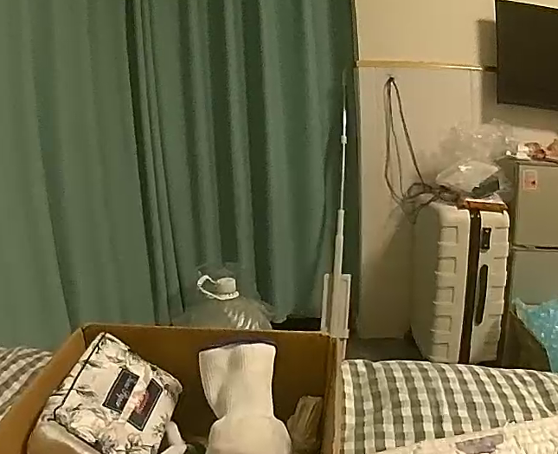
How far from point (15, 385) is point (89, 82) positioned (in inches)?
55.82

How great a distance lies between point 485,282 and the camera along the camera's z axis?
1.748 meters

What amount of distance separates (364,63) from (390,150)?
1.200 feet

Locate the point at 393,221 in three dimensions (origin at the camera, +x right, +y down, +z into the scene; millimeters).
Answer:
(468, -30, 2167)

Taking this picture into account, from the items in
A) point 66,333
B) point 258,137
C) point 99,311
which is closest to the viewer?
point 66,333

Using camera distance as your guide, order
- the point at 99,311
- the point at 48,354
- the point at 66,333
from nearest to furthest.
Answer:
the point at 48,354 → the point at 66,333 → the point at 99,311

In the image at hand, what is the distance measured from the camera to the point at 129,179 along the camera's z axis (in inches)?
81.85

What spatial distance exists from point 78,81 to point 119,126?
0.356 metres

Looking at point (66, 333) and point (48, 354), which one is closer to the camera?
point (48, 354)

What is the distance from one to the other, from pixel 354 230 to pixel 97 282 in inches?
41.27

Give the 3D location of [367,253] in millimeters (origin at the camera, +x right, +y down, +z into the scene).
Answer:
(367, 105, 2207)

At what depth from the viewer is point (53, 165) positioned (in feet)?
4.961

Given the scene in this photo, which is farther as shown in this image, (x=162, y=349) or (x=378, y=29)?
(x=378, y=29)

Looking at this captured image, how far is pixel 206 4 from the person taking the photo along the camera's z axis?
2113mm

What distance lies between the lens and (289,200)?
2253 millimetres

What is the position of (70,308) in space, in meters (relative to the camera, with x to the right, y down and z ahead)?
(-0.659, 0.243, 1.586)

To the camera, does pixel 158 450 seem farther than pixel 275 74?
No

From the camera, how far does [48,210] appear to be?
58.21 inches

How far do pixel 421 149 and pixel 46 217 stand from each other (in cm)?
142.9

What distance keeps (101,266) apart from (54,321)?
36.6 centimetres

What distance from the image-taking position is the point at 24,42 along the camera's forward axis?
1.327 metres

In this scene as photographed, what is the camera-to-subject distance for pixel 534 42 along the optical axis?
1.895m

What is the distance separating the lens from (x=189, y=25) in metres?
2.120
